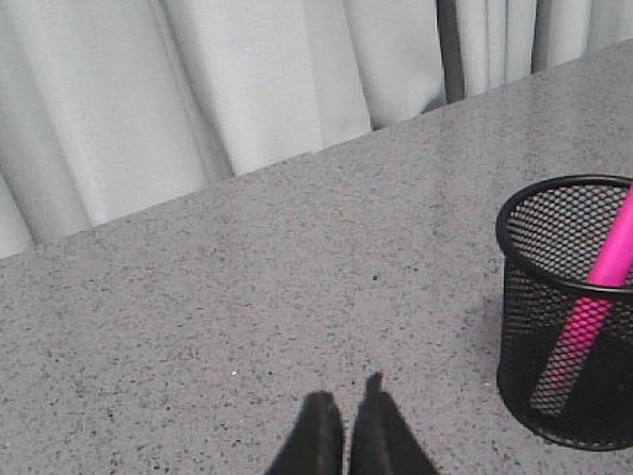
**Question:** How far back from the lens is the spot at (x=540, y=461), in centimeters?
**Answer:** 32.0

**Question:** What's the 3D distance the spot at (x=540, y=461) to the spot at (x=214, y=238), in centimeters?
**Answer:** 26.7

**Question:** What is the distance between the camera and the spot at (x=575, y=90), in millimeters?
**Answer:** 637

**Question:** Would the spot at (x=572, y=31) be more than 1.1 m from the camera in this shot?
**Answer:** Nope.

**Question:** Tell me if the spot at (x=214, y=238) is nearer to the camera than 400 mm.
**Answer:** Nope.

